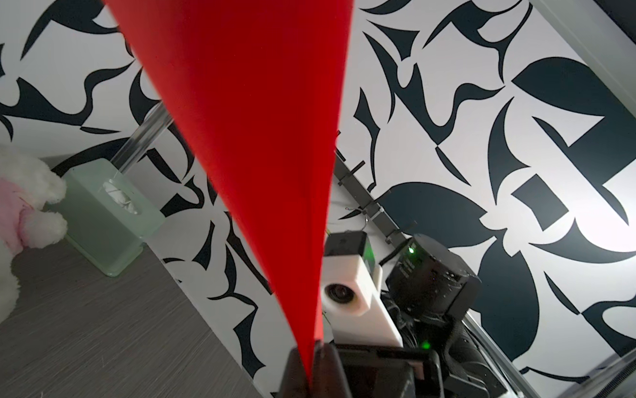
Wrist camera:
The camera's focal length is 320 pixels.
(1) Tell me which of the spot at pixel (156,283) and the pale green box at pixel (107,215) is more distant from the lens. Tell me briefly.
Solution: The spot at pixel (156,283) is the more distant one.
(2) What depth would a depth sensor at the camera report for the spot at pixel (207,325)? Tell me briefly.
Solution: It's about 29.5 inches away.
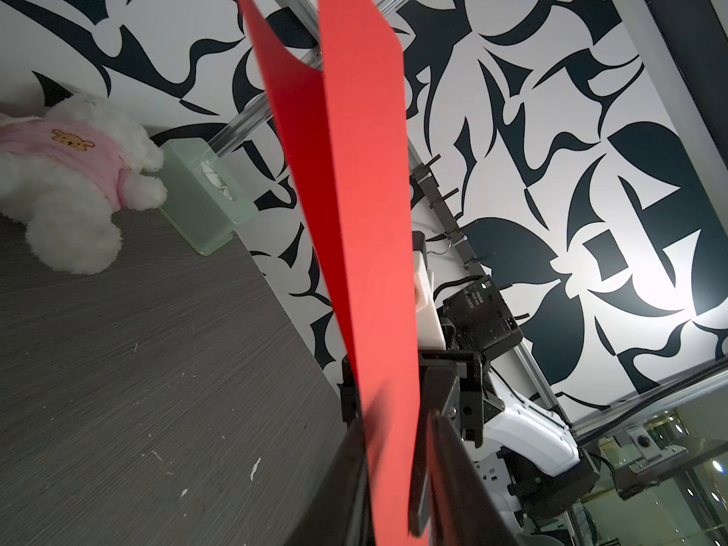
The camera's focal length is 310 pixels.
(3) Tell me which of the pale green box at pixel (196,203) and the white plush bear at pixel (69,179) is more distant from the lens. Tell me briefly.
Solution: The pale green box is the more distant one.
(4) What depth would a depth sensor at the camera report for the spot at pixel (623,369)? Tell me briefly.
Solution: It's about 26.0 inches away.
